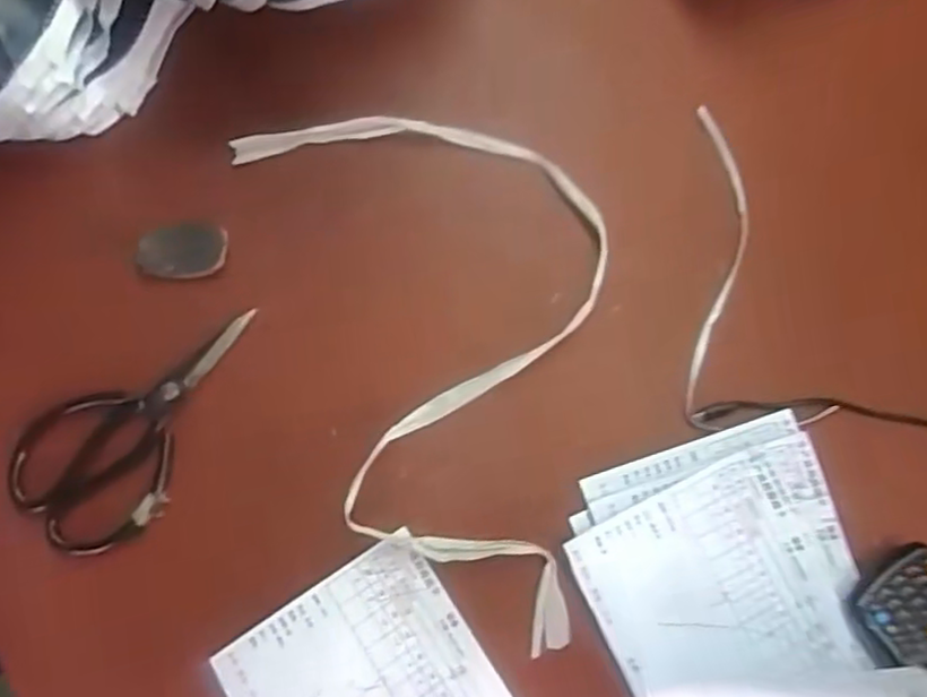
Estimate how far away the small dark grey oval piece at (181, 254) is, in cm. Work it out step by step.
Edges: (135, 251), (227, 251)
Actual size ≈ 6.6 cm
Apparent size = 227 - 135 = 92 px
Focal length ≈ 750 px
Distance = focal length * actual size / apparent size = 750 * 6.6 / 92 = 53.8 cm
